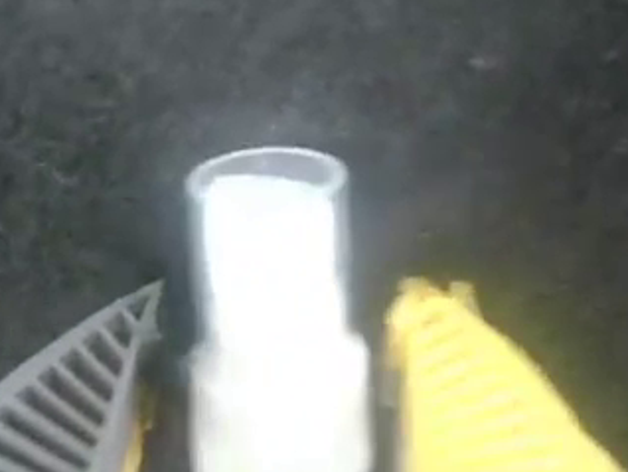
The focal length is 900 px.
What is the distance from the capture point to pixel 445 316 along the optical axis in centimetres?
11.3

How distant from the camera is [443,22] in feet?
0.32

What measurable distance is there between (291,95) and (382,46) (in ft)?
0.04

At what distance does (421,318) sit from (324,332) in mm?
15

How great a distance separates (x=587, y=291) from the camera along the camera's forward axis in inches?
4.65

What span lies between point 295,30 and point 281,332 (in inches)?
1.32

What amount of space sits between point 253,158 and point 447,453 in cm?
3.8

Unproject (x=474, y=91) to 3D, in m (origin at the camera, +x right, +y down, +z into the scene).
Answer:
(0.018, -0.016, 0.102)

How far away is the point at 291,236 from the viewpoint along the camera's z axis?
9.7cm

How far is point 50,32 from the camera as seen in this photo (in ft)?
0.31

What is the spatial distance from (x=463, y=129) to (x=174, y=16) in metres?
0.04

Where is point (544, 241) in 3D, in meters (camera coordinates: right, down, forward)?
(0.029, 0.001, 0.114)

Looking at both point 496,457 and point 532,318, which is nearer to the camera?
point 496,457

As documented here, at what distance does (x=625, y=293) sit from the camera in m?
0.12

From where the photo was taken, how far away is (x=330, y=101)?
10.2cm

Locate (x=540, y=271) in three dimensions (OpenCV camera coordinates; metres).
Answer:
(0.029, 0.004, 0.116)

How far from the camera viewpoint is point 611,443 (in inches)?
5.20

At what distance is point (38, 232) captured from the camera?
0.11 meters

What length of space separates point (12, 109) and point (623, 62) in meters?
0.07
